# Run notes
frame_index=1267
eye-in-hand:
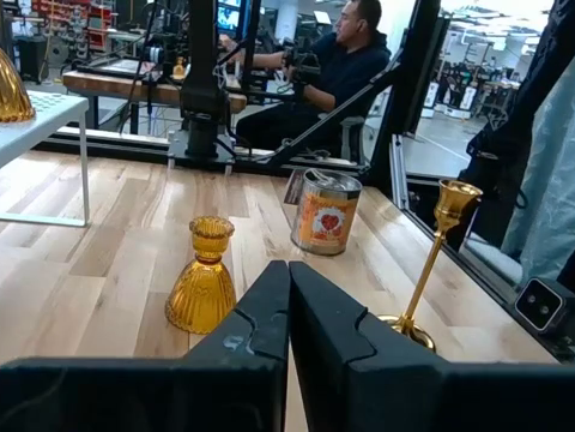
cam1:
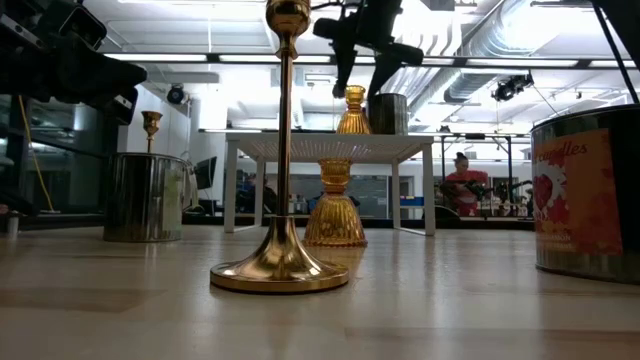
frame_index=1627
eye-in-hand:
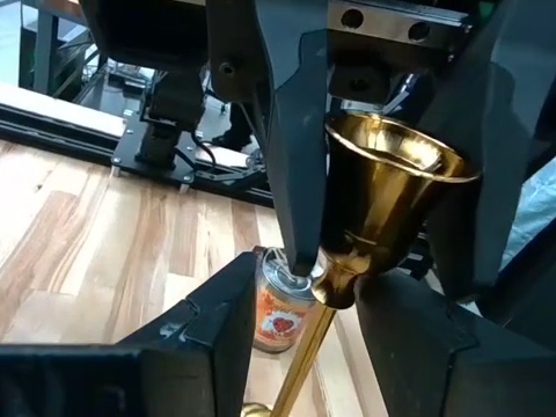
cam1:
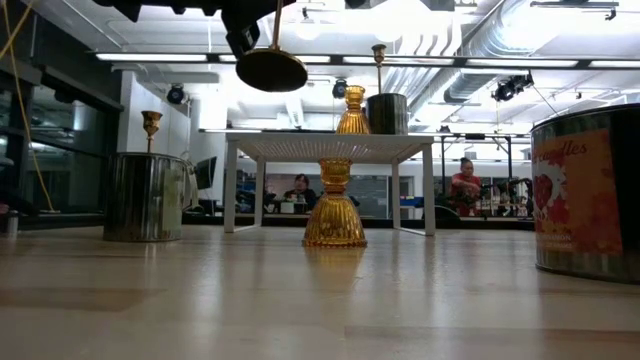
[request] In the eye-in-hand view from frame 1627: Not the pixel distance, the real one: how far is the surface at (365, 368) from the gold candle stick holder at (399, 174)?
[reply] 0.449 m
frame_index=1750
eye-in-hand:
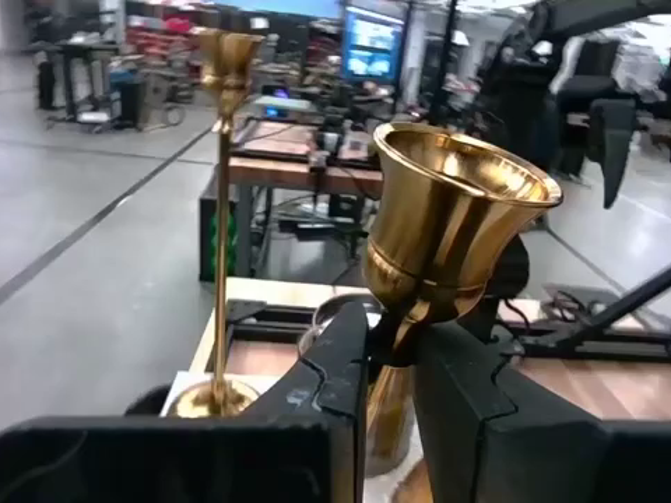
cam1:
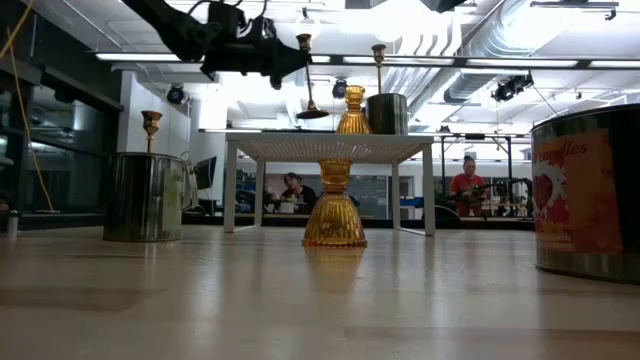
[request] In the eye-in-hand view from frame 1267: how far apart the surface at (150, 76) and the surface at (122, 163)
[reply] 1.163 m
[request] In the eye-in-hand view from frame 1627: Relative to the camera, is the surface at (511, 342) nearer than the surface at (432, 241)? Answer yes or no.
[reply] Yes
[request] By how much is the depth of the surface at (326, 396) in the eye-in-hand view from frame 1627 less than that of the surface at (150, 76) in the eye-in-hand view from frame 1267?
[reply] 1.275 m
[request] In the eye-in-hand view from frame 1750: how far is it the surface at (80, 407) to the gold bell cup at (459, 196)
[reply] 1.823 m
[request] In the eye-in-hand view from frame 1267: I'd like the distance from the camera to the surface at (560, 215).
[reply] 0.527 m
